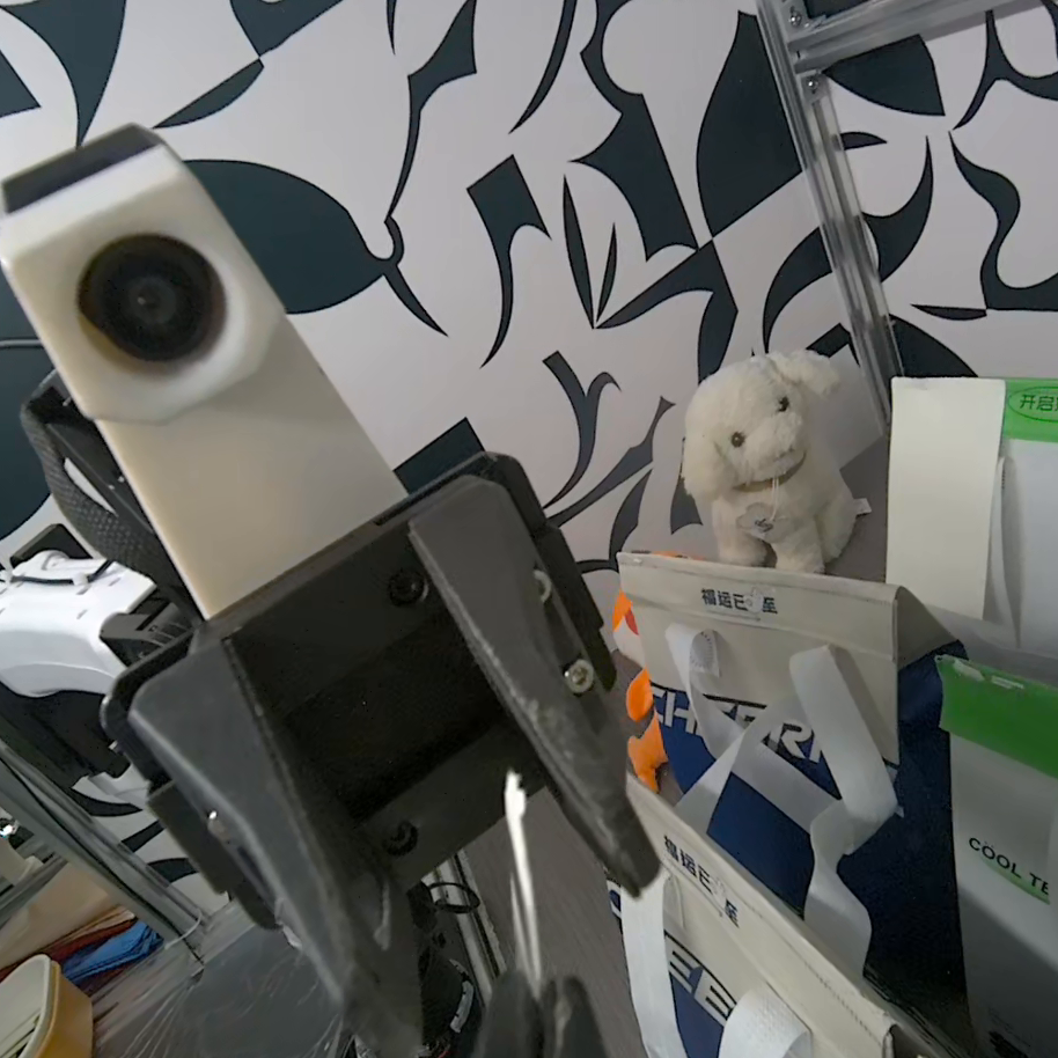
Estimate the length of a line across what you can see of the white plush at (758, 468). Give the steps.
True span: about 14.7 cm
Endpoints: (684, 479), (828, 458)
Span in pixels = sqrt((828 - 684)^2 + (479 - 458)^2) = 146 px
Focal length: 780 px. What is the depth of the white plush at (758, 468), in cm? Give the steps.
Distance = focal length * true span / span in pixels = 780 * 14.7 / 146 = 78.5 cm
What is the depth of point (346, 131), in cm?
69.1
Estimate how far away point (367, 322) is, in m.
0.746
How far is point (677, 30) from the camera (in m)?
0.768
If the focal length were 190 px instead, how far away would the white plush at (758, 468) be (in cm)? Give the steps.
Distance = focal length * true span / span in pixels = 190 * 14.7 / 146 = 19.1 cm
